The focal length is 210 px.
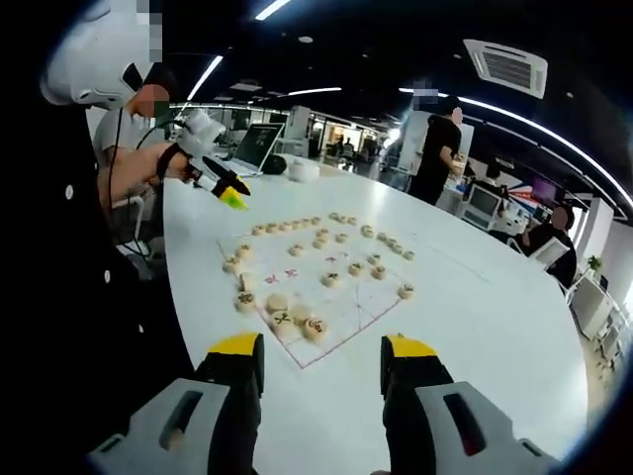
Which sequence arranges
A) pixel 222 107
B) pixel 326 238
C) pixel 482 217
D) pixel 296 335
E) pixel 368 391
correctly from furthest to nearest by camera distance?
pixel 222 107 > pixel 482 217 > pixel 326 238 > pixel 296 335 > pixel 368 391

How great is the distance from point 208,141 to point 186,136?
42 mm

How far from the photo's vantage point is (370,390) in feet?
0.549

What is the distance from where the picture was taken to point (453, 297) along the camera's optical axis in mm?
327

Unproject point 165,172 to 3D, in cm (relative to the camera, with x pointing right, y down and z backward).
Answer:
(-28.0, -11.9, -28.4)

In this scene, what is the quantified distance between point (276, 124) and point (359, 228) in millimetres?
656

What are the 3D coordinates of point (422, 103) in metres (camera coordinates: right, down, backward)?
(2.423, -3.262, -3.820)

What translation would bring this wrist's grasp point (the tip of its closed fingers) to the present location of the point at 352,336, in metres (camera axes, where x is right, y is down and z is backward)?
(0.025, 0.063, -0.103)

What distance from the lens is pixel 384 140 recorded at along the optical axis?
4.851 m

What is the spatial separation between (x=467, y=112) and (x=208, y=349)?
214.46 inches

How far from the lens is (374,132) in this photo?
4.932 m

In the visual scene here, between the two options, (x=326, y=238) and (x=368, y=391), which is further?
(x=326, y=238)

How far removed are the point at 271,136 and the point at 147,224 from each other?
714 mm

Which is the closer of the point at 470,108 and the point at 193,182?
the point at 193,182

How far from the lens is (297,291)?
0.942 ft

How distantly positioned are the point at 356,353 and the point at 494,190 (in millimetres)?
2737

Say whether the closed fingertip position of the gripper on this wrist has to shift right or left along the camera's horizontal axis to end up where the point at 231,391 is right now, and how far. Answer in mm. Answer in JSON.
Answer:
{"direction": "left", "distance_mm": 44}

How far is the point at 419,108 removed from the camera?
3.928 meters

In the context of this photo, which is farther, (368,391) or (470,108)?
(470,108)

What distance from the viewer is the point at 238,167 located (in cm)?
89.5

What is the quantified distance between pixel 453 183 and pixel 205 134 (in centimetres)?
401.4

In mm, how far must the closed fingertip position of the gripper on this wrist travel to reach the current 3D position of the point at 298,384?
99

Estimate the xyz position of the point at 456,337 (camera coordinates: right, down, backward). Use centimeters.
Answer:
(20.0, 14.7, -23.8)

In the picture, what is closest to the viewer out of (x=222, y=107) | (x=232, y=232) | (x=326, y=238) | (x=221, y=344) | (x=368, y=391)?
(x=221, y=344)

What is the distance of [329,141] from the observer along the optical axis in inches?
217.45

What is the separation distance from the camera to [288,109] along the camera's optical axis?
5.209m

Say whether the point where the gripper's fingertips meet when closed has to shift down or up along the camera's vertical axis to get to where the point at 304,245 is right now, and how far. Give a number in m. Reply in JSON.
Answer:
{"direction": "up", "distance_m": 0.042}
